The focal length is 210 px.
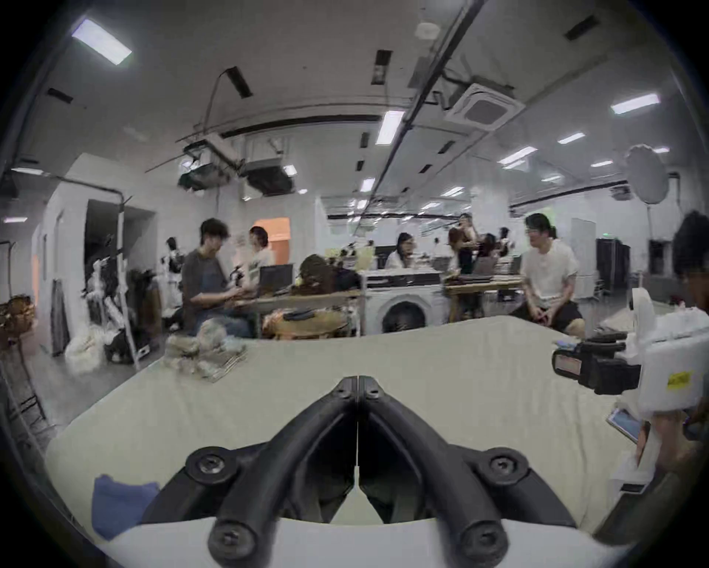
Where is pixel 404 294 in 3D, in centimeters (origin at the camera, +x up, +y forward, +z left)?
(-7.1, 145.1, -34.6)

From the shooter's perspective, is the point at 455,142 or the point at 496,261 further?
the point at 455,142

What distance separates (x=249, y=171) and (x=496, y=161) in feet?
24.574

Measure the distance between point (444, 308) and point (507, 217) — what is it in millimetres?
6262

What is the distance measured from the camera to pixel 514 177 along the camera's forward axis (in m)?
5.633

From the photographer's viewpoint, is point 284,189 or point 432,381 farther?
point 284,189

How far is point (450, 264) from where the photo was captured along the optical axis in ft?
6.705

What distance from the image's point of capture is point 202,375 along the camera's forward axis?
58.0 cm

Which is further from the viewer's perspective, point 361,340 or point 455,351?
point 361,340

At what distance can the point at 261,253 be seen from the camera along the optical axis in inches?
80.98

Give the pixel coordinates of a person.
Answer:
(549, 275)

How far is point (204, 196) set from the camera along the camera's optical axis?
4.674 metres

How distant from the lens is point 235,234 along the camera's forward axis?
17.519 feet

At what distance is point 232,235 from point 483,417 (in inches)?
249.06

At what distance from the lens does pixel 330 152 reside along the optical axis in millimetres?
6571

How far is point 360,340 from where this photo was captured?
1019 mm

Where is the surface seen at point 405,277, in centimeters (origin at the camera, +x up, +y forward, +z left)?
(5.1, 144.5, -35.5)

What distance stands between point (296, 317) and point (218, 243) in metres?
0.976
